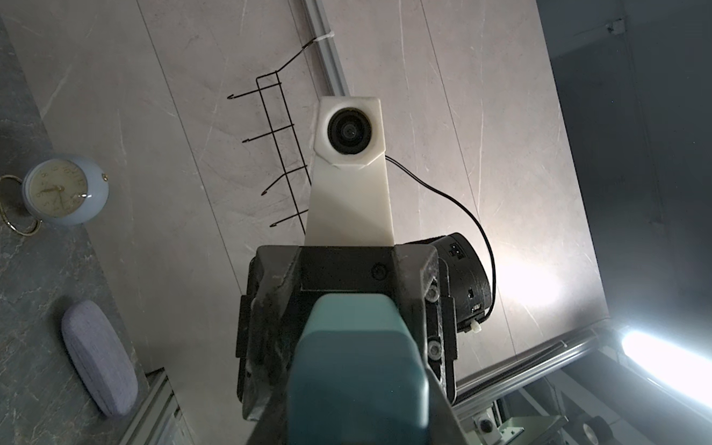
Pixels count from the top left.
Prompt: Depth estimate for the surface at (180, 362), please. In cm, please. A rough figure will do.
Response: 70

Prompt: Please tell me the depth of the surface at (354, 162) as seen from the camera. In cm, please. A rough figure will do.
Response: 16

Prompt: So is the surface at (356, 384) further from the camera than 10 centimeters, would you say?
Response: No

Prompt: What's the range from the camera to the surface at (527, 23), in cm? A rough figure will do.
Response: 71

Prompt: Please tell me the depth of the surface at (90, 26) as seen from the camera. In cm, please. A rough figure will do.
Response: 59

Prompt: Depth of the surface at (554, 288) from the viewer, in cm? A rough figure will do.
Response: 81

